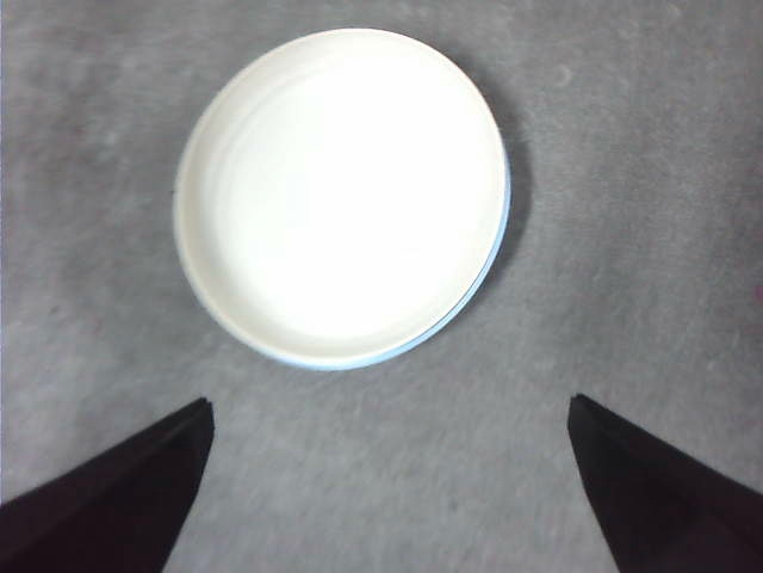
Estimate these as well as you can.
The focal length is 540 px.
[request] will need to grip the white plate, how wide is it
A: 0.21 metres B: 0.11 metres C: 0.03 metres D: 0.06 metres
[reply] A
